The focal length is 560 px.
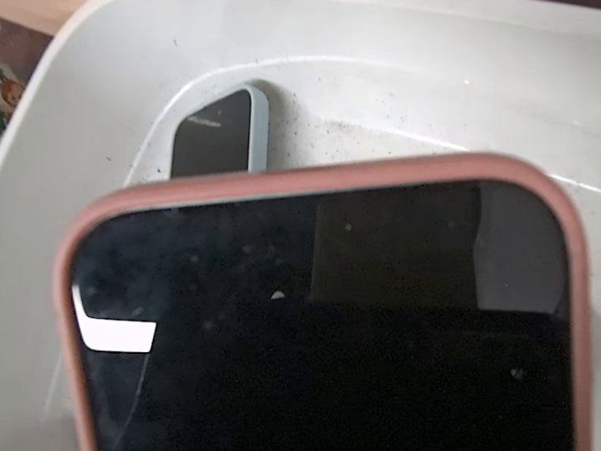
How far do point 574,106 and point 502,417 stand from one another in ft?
0.478

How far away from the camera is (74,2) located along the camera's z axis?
286 mm

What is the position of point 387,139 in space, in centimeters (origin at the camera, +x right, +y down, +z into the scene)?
(4.2, -3.8, 26.3)

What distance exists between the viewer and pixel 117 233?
79 mm

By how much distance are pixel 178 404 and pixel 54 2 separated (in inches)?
10.18

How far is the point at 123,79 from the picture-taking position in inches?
12.31

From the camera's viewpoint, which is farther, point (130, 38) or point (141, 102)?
point (141, 102)

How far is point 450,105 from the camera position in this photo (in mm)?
230

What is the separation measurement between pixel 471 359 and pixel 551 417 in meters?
0.013

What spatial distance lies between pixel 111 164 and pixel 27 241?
5.8cm

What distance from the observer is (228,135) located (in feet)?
0.960

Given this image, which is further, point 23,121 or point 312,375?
point 23,121

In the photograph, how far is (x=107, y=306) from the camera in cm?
8.2

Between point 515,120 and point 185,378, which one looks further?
point 515,120

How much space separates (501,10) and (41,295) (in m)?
0.280

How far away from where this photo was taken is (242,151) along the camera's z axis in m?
0.281

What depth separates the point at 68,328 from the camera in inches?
3.28

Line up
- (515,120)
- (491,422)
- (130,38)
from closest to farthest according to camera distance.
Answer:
(491,422) → (515,120) → (130,38)

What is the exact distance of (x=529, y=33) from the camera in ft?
0.535

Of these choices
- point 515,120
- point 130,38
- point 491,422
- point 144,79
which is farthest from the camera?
point 144,79

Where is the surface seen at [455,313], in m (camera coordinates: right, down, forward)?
(0.021, 0.011, 0.074)

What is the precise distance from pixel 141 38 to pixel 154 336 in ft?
0.806

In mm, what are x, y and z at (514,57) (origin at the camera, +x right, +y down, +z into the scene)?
(72, -52, 180)
